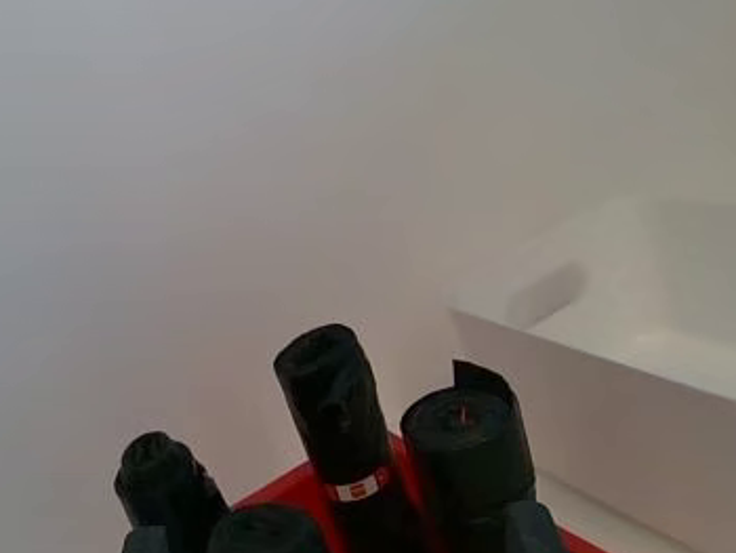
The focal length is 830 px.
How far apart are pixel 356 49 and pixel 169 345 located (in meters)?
0.23

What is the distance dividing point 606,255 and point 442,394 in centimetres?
32.2

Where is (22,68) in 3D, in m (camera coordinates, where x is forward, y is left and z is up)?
(0.444, 0.192, 0.115)

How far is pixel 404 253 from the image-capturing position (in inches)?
24.12

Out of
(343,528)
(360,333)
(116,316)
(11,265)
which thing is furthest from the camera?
(360,333)

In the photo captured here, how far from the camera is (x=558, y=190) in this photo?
2.250 ft

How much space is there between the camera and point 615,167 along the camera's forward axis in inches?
28.19

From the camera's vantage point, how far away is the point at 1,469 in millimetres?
476

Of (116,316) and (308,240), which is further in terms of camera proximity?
(308,240)

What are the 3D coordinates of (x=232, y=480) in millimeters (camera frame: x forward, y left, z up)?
(568, 94, -141)

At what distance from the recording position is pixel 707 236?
0.58 m

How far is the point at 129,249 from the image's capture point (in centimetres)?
49.6

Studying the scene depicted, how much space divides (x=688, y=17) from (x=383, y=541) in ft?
1.78

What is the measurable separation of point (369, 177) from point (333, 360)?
21.9 cm

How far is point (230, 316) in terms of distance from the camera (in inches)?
21.34

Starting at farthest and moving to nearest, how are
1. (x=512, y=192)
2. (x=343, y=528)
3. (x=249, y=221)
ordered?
1. (x=512, y=192)
2. (x=249, y=221)
3. (x=343, y=528)

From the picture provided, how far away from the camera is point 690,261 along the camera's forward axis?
23.62 inches

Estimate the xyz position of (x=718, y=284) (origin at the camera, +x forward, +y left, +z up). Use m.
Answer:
(0.590, -0.241, -0.006)

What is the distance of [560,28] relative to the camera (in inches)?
25.81

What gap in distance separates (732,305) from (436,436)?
1.162 ft

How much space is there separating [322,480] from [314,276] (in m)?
0.19

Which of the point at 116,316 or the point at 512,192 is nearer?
the point at 116,316

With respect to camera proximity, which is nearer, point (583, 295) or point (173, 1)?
point (173, 1)
